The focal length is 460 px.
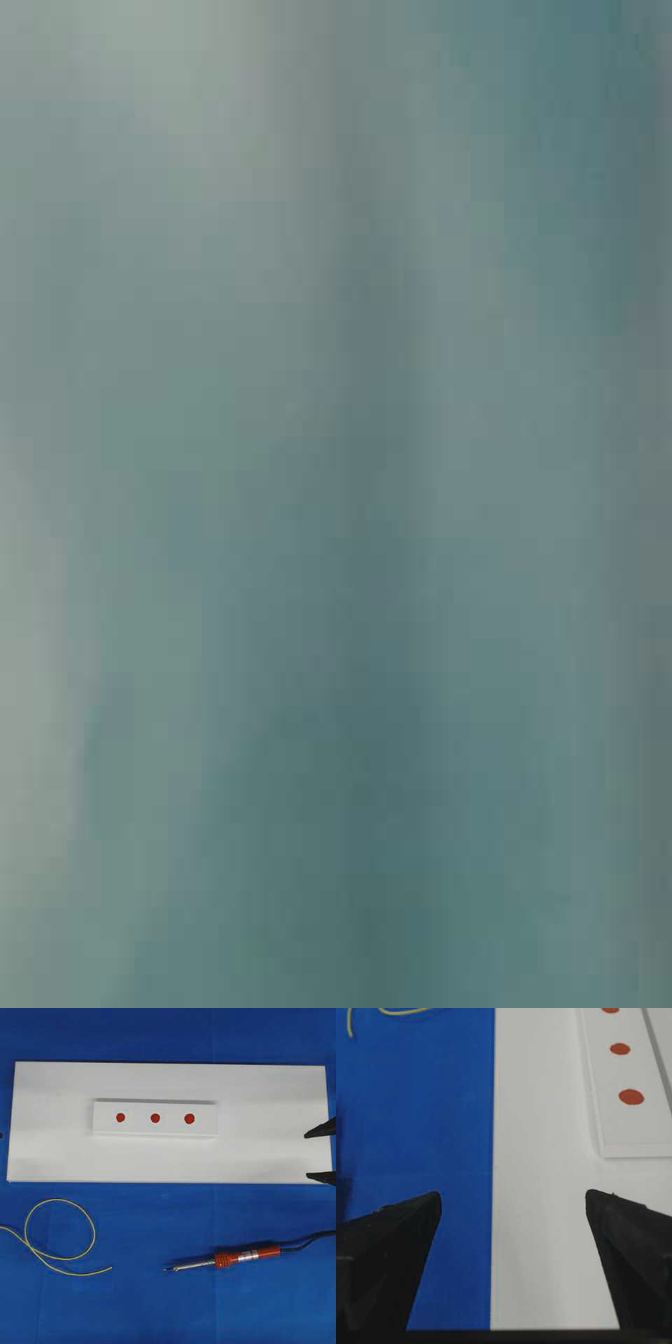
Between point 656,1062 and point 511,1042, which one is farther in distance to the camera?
point 511,1042

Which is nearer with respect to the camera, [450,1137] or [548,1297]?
[548,1297]

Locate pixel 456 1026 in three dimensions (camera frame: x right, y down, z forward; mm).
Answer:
(-48, -152, 464)

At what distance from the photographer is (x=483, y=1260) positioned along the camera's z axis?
1.000ft

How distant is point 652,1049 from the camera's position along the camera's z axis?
0.38 metres

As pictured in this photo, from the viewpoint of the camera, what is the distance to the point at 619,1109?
1.129ft

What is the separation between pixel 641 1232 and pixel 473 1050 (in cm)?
36.7

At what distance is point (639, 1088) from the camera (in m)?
0.36

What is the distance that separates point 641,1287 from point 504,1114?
10.84 inches

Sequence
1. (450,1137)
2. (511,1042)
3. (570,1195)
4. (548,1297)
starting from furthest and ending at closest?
(511,1042), (450,1137), (570,1195), (548,1297)

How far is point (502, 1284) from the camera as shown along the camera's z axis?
0.938 ft

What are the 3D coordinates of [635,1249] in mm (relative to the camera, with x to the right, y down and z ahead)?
(30, 17, 103)

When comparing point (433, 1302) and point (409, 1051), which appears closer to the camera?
point (433, 1302)

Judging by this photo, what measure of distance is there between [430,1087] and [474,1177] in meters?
0.11

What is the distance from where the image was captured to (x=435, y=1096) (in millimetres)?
402

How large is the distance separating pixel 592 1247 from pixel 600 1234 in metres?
0.16

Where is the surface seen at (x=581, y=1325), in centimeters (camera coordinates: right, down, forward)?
(4.6, 8.7, 26.3)

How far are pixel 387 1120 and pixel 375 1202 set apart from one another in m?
0.08

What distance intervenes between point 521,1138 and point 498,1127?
0.077ft

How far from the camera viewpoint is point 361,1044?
0.46 meters

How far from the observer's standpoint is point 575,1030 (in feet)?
1.44

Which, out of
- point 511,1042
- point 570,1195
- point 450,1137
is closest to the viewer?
point 570,1195

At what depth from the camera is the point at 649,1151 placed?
32.9 centimetres
